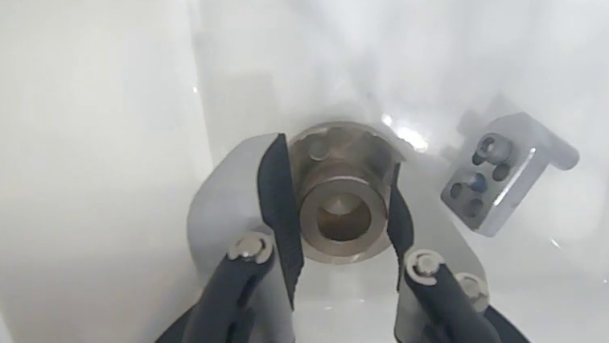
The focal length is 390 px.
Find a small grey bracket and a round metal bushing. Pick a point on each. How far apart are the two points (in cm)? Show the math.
Small grey bracket: at (512, 150), depth: about 13.5 cm
Round metal bushing: at (341, 165), depth: about 13.4 cm
Difference in the image plane: about 6.1 cm
Depth difference = 13.5 - 13.4 = 0.1 cm
Straight-line distance = sqrt(difference in the image plane^2 + depth difference^2) = sqrt(6.1^2 + 0.1^2) = 6.1 cm
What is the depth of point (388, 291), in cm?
16.6
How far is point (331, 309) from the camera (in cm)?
16.7
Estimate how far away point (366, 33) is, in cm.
13.6
